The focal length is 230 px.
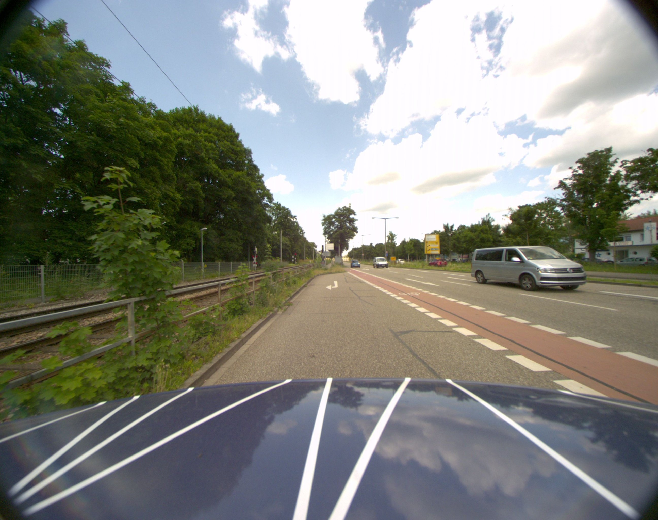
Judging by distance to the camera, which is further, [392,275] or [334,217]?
[334,217]

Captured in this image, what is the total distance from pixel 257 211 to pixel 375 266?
20381 mm

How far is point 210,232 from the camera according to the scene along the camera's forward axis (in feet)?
83.2

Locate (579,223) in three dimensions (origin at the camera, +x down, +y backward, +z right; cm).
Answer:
(-513, -3030, 3263)

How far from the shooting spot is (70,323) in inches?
234

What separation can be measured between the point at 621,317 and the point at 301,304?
9020 mm

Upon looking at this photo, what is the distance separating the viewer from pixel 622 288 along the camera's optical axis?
1048 cm

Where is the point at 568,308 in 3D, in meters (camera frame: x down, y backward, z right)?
(1.36, -6.87, 7.07)

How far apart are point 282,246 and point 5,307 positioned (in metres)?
54.8

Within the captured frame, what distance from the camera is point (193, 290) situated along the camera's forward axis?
1304cm

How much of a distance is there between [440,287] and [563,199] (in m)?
36.3

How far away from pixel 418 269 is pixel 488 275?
17181mm

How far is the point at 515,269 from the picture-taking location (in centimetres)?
1038

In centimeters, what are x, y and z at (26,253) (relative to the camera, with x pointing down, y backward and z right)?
(-43, -1106, -1457)

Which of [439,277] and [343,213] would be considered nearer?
[439,277]

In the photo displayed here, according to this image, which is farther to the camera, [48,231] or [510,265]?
[48,231]

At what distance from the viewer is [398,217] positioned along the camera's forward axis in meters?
48.4

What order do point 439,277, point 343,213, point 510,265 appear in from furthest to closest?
point 343,213 → point 439,277 → point 510,265

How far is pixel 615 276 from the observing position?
57.6ft

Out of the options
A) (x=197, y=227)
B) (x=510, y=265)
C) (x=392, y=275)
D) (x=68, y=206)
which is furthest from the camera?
(x=197, y=227)

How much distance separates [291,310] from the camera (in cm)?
774

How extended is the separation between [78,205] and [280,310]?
15542mm

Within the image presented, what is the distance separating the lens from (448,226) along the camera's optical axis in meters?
49.5
